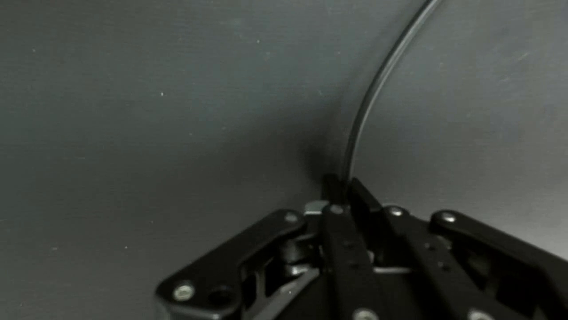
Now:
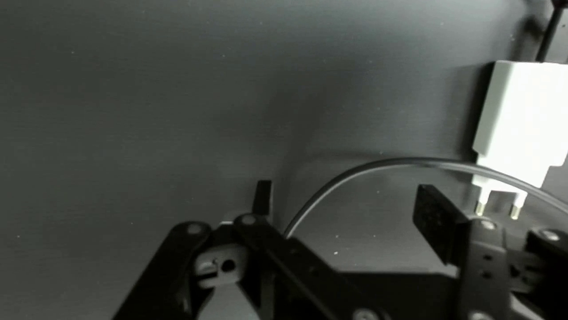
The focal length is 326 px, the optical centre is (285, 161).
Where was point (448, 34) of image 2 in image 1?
out of view
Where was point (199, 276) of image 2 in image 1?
on the gripper
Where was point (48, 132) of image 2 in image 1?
out of view
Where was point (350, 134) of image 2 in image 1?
out of view
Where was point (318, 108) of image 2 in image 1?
out of view
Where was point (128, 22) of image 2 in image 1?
out of view
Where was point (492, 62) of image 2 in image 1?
out of view
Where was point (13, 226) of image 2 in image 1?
out of view
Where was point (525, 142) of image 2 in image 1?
out of view
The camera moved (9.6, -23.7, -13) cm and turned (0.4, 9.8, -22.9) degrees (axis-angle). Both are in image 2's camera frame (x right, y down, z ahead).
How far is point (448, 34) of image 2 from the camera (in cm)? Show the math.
Same point in image 1: out of view, so can't triangulate
Depth by eye ≈ 17.1 cm
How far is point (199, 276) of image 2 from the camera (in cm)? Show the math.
Same point in image 1: it moves with the camera, so can't triangulate
Depth by eye ≈ 11.0 cm
